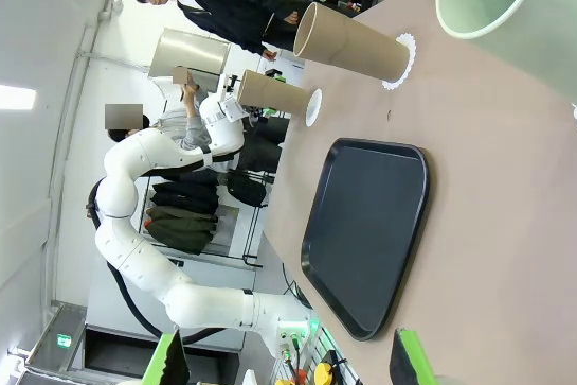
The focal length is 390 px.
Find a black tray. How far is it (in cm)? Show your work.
Location: (374, 184)
Edges: (338, 317), (386, 143)
Apparent size = sqrt((386 - 338)^2 + (317 - 143)^2) = 180 px
True size ≈ 26.4 cm
Distance = focal length * true size / apparent size = 390 * 26.4 / 180 = 57.2 cm
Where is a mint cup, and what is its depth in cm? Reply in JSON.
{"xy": [538, 18], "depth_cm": 13.1}
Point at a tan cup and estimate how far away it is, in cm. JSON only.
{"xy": [331, 39], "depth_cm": 47.4}
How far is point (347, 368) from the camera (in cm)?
79.7
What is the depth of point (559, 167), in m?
0.25
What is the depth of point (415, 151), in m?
0.44
